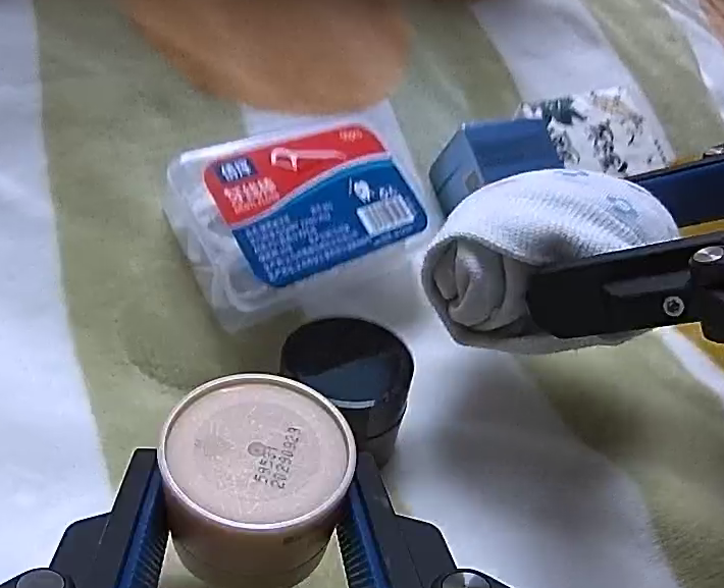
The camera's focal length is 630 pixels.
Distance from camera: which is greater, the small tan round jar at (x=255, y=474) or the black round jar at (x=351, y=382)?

the black round jar

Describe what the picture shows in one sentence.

Robot grippers hold a tan round container and a rolled white cloth above a green and white striped fabric, where a clear plastic box with a red and blue label, a black round container and a blue box also sit.

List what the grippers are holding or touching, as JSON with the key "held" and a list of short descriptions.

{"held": ["tan round container", "rolled white cloth"]}

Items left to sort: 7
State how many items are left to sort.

There are 7 items left to sort.

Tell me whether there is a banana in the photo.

No, there is no banana in the photo.

